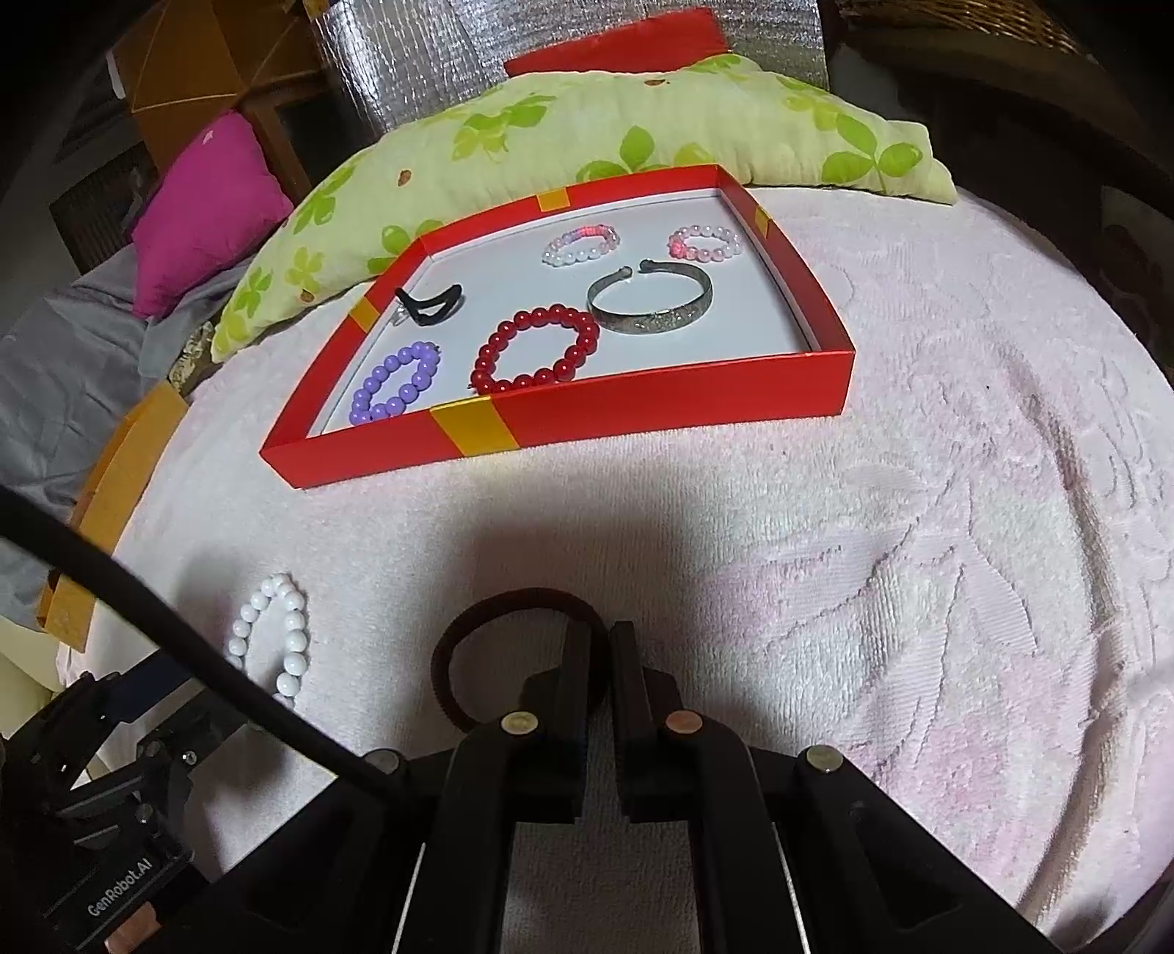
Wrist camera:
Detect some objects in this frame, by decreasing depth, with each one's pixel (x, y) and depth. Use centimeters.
1. pink and white bracelet: [554, 255], 25.9 cm
2. black hair clip: [449, 299], 24.5 cm
3. pink and white bracelet: [678, 248], 22.5 cm
4. purple bead bracelet: [362, 412], 21.0 cm
5. red bead bracelet: [482, 381], 19.3 cm
6. silver cuff bracelet: [673, 318], 18.8 cm
7. cardboard box: [771, 344], 17.4 cm

